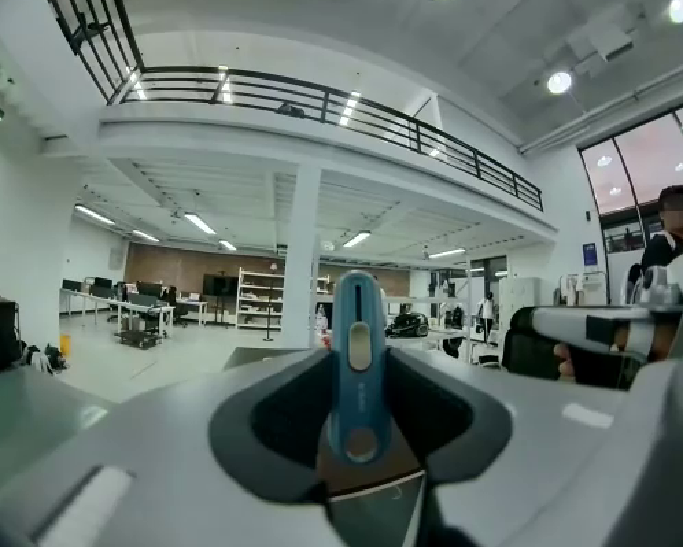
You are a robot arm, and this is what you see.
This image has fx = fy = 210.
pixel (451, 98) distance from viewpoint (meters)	2.77
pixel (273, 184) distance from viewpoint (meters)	2.25
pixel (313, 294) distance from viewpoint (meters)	1.77
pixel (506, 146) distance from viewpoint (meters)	3.47
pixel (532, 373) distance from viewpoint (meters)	0.84
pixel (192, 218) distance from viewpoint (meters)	2.92
